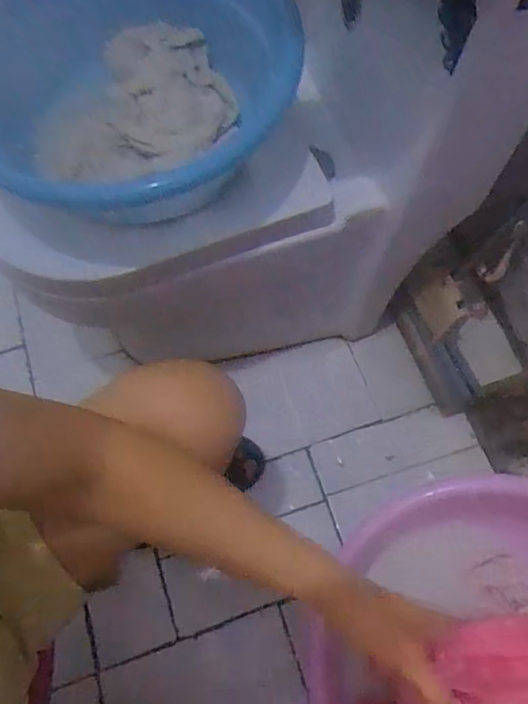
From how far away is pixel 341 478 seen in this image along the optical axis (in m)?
0.983

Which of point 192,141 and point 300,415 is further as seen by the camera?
point 300,415

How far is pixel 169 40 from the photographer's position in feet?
2.196

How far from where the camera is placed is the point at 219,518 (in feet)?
1.360

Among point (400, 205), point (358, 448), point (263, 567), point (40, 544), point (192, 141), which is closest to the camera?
point (263, 567)

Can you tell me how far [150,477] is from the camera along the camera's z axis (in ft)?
1.349

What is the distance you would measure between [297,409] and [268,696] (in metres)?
0.484

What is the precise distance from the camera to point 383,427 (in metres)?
1.025

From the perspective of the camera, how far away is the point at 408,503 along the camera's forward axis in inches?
20.82

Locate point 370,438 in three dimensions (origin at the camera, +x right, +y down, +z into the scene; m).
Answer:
(0.206, 0.168, 1.017)

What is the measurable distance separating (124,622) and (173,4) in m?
0.925

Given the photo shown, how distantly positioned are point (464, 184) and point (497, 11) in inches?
9.85

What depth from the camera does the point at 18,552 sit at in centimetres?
46.0

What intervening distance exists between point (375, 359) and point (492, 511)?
55.6cm

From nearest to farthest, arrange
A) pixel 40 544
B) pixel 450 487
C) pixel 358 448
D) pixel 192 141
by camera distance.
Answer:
pixel 40 544 → pixel 450 487 → pixel 192 141 → pixel 358 448

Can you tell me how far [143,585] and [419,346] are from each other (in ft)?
2.232

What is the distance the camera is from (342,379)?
3.510 ft

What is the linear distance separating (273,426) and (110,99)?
24.53 inches

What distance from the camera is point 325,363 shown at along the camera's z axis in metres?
1.082

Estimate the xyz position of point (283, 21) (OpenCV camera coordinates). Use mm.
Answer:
(23, -404, 642)

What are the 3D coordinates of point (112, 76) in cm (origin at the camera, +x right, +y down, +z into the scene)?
(-18.6, -33.9, 64.5)

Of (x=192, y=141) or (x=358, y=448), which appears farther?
(x=358, y=448)
